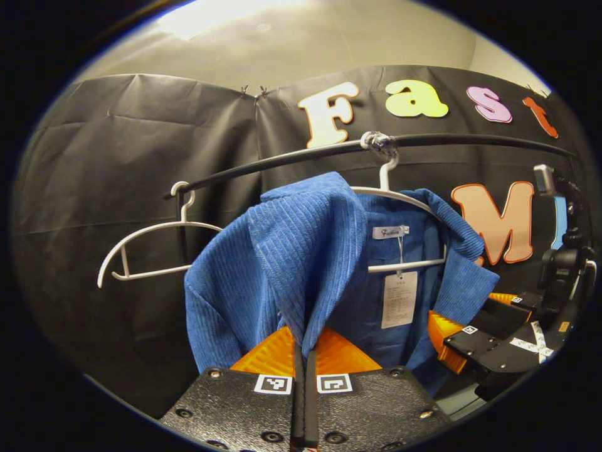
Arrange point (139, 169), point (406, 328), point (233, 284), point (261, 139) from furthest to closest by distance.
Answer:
point (261, 139) → point (139, 169) → point (406, 328) → point (233, 284)

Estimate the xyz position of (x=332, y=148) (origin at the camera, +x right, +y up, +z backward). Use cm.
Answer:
(4.2, 11.9, -25.0)

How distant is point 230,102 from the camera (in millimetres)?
795

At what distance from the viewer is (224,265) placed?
0.149m

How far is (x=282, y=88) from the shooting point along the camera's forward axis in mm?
889

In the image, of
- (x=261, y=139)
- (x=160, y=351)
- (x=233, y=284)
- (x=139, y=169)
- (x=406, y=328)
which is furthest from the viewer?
(x=261, y=139)

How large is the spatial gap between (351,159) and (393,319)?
23.89 inches

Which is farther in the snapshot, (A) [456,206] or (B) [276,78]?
(B) [276,78]

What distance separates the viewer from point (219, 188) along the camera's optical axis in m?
0.689

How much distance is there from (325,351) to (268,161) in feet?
0.904

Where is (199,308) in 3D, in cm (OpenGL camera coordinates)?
(-8.2, -7.5, -13.4)

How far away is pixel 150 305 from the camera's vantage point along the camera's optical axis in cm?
39.5

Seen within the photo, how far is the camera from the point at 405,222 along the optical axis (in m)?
0.244

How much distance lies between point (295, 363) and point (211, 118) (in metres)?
0.943

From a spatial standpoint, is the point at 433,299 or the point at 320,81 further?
the point at 320,81

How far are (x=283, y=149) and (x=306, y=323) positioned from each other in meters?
0.861

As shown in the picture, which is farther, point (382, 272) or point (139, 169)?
point (139, 169)

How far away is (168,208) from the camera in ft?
1.658

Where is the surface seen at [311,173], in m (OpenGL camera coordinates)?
(0.040, 0.231, -0.756)

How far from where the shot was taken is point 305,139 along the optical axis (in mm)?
777

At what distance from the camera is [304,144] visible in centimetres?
77.7

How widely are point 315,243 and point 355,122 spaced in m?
0.755

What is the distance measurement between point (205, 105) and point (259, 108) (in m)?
0.373
